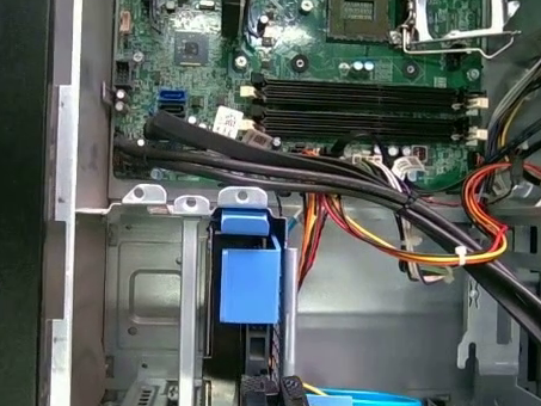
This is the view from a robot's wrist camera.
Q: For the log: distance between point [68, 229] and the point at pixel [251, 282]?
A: Approximately 0.064m.
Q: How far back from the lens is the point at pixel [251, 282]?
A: Approximately 0.166m.
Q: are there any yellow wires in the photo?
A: yes, there are
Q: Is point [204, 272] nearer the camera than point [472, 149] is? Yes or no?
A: Yes.
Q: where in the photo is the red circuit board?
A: it's green, and it's at the top
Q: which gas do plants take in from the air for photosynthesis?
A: carbon dioxide
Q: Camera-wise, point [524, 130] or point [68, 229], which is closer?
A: Point [68, 229].
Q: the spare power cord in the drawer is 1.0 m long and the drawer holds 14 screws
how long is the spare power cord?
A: 1.0 m
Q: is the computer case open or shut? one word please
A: open
